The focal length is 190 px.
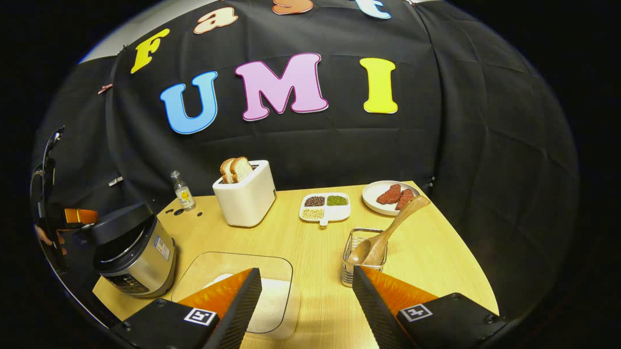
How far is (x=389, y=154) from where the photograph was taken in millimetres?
808

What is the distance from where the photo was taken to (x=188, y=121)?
0.69 meters

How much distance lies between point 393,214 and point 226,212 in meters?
0.50

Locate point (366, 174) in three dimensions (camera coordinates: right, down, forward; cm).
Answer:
(26.1, -0.1, 84.0)

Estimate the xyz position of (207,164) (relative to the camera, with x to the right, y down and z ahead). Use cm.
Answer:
(-48.0, -6.3, 77.6)

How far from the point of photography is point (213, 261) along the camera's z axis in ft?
1.00

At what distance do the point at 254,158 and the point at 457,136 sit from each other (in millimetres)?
965

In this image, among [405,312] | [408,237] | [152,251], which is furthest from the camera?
[408,237]

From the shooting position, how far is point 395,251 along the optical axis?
36.4 cm

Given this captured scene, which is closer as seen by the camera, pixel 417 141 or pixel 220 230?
pixel 220 230

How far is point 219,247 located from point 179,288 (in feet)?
0.85

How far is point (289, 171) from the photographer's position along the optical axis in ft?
2.67

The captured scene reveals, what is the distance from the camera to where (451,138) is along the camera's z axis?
27.83 inches

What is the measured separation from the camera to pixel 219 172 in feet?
2.61

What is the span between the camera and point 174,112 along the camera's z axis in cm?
65.8

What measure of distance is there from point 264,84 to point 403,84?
613 millimetres

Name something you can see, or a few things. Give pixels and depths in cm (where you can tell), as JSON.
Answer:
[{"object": "chopstick holder", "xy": [351, 266]}, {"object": "rice container", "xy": [274, 297], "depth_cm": 27.5}, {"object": "table", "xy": [442, 260], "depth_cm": 29.6}, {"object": "wooden spoon", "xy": [387, 234], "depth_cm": 26.8}]

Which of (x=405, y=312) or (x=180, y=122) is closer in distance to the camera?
(x=405, y=312)
